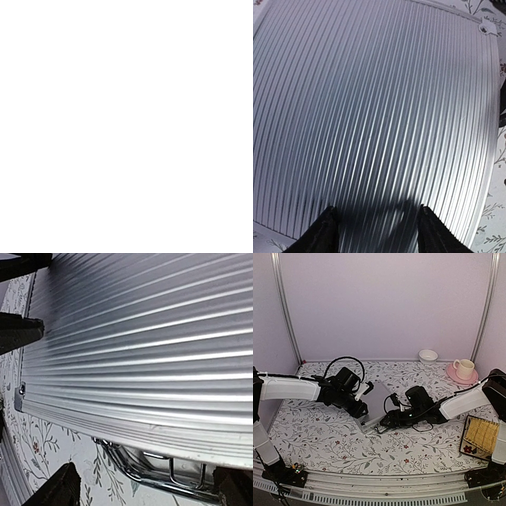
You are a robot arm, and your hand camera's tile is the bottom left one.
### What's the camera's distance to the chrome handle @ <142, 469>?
From the viewpoint of this photo, the chrome handle @ <142, 469> is 13.3 cm away.

